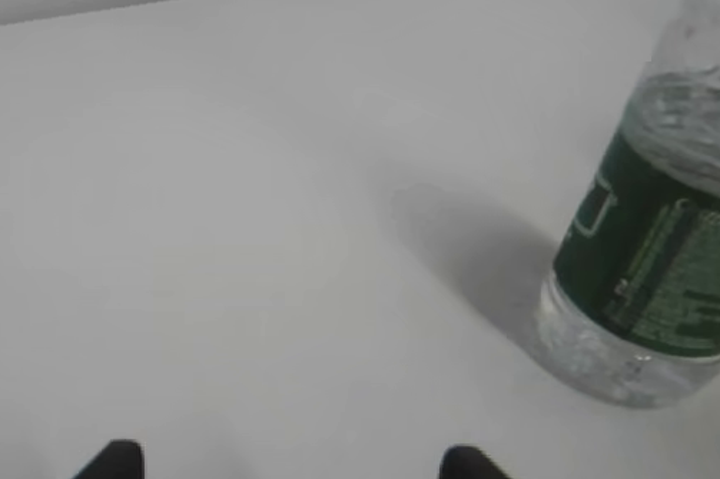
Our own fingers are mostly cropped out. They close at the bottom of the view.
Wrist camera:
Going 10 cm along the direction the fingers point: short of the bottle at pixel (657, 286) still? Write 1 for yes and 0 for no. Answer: 0
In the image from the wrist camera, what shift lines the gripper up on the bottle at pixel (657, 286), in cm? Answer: right: 9.9 cm, up: 0.4 cm
